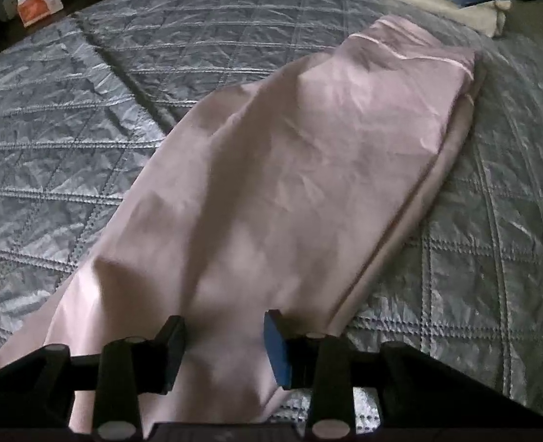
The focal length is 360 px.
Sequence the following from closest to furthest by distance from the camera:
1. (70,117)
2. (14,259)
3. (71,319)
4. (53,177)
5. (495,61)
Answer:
(71,319) → (14,259) → (53,177) → (70,117) → (495,61)

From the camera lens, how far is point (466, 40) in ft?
1.15

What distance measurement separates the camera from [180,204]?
18.0 cm

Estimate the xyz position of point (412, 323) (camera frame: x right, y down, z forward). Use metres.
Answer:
(0.073, 0.051, 0.170)

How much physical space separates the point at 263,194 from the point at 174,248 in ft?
0.18

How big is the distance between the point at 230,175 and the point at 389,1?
1.246 ft

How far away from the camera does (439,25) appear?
0.37 meters

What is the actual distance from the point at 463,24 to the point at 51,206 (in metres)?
0.48

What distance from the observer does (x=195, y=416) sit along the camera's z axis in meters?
0.14

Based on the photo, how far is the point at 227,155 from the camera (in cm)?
19.8

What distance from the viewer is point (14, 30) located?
32.03 inches

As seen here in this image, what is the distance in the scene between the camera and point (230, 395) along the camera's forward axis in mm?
142

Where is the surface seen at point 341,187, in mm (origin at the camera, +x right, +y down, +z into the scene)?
(39, -18, 197)

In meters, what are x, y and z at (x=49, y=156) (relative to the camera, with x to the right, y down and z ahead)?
(-0.171, -0.053, 0.244)

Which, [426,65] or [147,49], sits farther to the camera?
[147,49]

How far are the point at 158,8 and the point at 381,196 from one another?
0.39 metres

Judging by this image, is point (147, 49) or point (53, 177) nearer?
point (53, 177)

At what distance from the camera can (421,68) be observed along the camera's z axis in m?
0.25

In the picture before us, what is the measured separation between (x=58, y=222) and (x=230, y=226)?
12.0 centimetres

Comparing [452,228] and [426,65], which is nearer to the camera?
[452,228]

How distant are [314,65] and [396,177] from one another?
110 millimetres

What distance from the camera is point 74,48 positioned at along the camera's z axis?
355 mm

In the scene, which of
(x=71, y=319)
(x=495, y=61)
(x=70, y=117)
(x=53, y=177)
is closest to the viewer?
(x=71, y=319)
